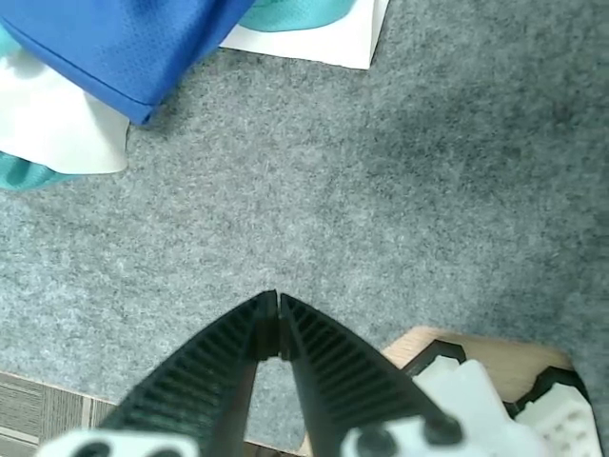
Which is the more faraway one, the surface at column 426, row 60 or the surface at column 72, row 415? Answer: the surface at column 72, row 415
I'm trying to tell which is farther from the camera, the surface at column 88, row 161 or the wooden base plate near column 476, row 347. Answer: the wooden base plate near column 476, row 347
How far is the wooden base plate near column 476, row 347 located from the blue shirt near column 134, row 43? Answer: around 19.3 cm
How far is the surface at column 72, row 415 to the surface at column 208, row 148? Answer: around 115.3 cm
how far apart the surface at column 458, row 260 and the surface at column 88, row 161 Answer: around 15.9 cm
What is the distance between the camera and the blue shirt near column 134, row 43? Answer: around 12.2 cm
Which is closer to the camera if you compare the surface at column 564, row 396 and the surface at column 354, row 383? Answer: the surface at column 354, row 383
